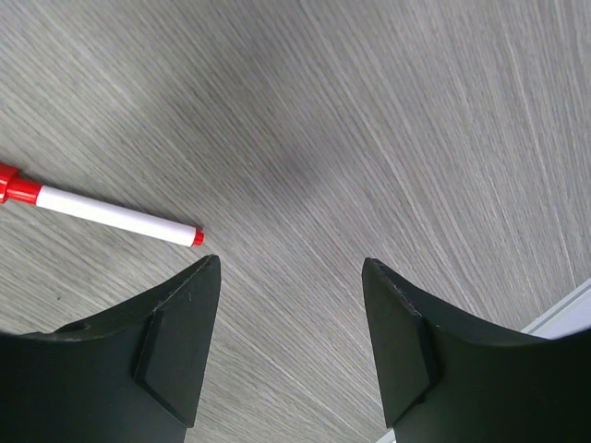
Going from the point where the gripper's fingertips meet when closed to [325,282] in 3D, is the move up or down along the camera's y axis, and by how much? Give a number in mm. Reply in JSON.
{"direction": "down", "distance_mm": 21}

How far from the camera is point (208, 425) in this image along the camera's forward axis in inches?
9.77

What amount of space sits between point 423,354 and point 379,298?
4.2cm

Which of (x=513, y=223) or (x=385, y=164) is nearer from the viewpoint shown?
(x=385, y=164)

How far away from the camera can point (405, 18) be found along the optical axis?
17.3 centimetres

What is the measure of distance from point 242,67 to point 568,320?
0.418 metres

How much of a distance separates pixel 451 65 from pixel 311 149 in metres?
0.087

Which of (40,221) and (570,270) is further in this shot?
(570,270)

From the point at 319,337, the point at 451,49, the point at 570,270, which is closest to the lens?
the point at 451,49

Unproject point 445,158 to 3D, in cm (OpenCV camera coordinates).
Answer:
(8.8, -3.7, 21.4)

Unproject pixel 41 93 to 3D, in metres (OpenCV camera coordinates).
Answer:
(-0.101, -0.050, 0.141)

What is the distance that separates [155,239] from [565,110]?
10.19 inches

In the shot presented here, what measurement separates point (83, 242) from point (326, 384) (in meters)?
0.192

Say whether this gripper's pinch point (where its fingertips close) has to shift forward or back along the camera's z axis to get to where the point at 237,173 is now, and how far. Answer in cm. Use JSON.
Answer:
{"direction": "forward", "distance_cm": 3.0}

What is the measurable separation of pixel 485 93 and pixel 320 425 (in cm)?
26.5

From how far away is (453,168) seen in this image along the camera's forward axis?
0.720 feet

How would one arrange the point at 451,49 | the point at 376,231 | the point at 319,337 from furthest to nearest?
the point at 319,337, the point at 376,231, the point at 451,49

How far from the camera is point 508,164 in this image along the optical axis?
232 millimetres

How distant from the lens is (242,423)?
10.13 inches

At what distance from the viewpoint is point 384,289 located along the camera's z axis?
0.366 ft

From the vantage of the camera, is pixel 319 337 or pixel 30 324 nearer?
pixel 30 324

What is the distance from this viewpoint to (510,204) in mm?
247

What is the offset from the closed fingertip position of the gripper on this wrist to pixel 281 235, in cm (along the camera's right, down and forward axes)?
(-0.6, -1.0, 5.2)

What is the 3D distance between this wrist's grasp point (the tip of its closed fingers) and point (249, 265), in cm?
6.0

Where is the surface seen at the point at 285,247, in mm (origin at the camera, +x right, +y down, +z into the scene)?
(-6, 15, 206)

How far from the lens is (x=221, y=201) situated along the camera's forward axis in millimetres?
183

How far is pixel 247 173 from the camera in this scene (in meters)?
0.181
